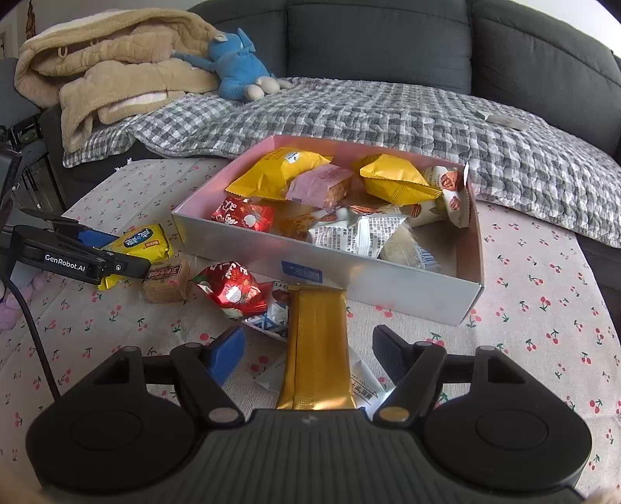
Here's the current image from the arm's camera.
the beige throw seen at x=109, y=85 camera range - 50.1 cm
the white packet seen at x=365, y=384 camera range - 14.5 cm
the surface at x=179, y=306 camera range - 21.8 cm
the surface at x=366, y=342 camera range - 18.6 cm
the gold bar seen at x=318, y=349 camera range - 15.2 cm
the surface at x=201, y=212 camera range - 26.5 cm
